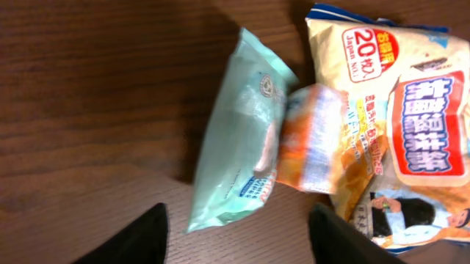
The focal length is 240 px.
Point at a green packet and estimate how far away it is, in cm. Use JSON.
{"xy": [236, 171], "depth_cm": 14.9}
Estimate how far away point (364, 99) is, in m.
0.17
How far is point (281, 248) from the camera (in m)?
0.21
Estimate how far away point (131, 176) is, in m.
0.17
